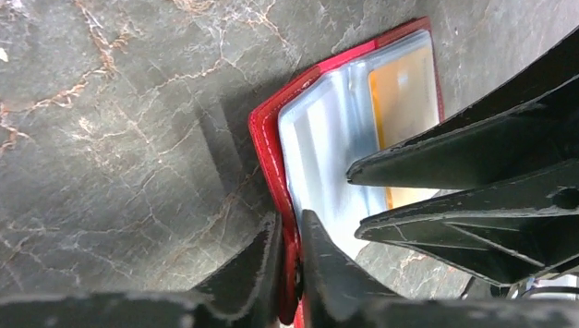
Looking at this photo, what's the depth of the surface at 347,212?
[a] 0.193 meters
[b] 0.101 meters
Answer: a
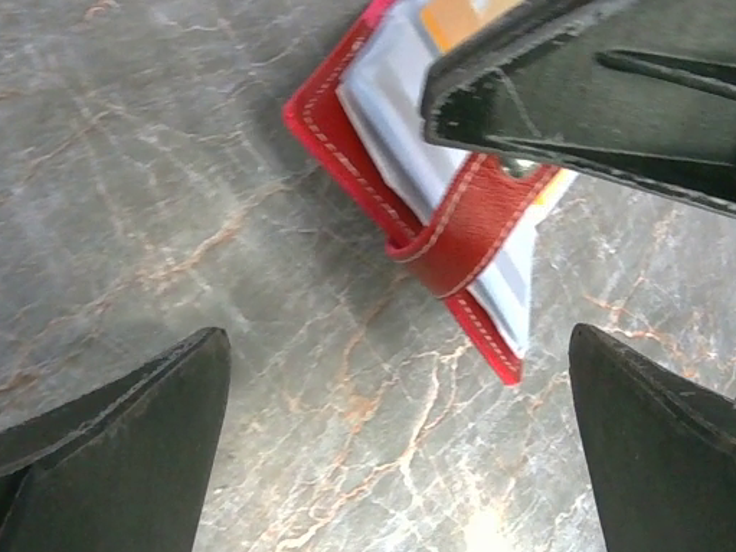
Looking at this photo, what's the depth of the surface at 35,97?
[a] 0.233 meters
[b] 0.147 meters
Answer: b
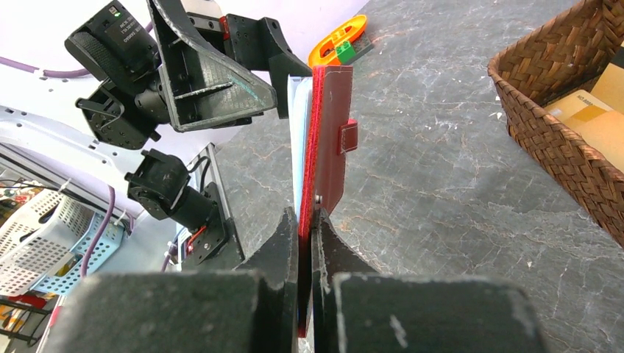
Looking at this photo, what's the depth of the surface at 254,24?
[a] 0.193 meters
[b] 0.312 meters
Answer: b
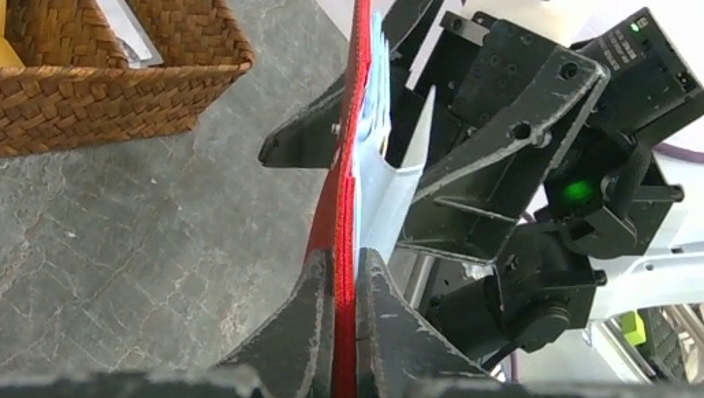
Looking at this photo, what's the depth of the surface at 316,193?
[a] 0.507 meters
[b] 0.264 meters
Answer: a
